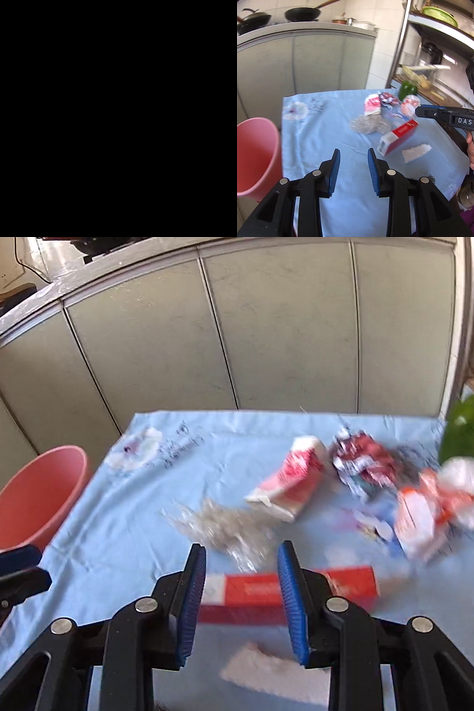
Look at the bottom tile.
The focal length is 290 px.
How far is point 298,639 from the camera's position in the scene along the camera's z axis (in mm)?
74

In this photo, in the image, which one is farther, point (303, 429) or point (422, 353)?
point (422, 353)

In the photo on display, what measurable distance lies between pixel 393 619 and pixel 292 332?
735 millimetres

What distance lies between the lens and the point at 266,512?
252mm

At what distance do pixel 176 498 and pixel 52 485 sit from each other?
32.1cm

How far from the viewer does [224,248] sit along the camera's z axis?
0.546 m

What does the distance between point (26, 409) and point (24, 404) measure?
0.082ft

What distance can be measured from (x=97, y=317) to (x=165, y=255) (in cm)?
25.0

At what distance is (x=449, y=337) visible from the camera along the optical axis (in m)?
0.697

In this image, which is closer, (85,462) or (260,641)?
(260,641)

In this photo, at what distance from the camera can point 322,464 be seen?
0.265m

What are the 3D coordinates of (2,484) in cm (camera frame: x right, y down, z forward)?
(-76.3, 3.2, 70.9)

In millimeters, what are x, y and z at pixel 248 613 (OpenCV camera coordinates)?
(7, 95, 181)

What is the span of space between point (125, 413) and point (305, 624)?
2.945ft

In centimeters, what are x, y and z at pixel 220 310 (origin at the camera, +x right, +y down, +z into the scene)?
(-4.3, -42.6, 66.2)

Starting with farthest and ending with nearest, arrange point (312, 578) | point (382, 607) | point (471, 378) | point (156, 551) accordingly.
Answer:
point (471, 378)
point (156, 551)
point (382, 607)
point (312, 578)

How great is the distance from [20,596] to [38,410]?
90.8 cm

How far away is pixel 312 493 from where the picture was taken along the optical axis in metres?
0.277

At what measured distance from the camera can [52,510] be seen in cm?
47.5

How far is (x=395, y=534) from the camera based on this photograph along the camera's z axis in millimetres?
224

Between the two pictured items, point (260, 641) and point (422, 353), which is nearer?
point (260, 641)

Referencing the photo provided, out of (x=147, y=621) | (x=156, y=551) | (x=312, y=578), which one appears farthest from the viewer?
(x=156, y=551)

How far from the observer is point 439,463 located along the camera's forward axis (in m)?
0.252
